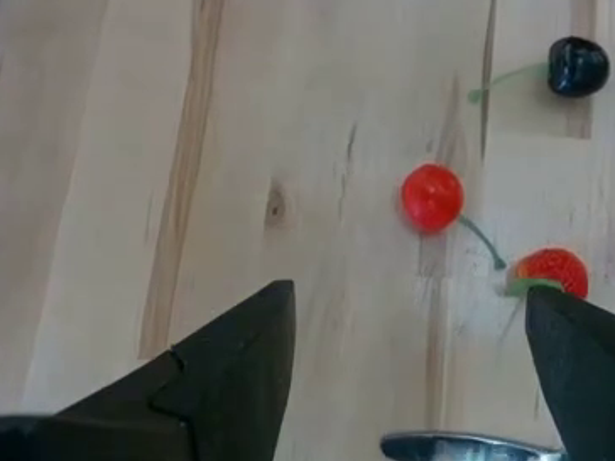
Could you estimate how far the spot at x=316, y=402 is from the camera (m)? 0.215m
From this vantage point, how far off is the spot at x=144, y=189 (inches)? 9.4in
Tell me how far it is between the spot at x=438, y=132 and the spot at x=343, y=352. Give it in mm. 98mm
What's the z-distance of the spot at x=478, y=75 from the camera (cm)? 22.6cm
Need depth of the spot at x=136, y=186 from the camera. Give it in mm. 239mm
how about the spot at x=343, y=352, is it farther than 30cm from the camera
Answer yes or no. no
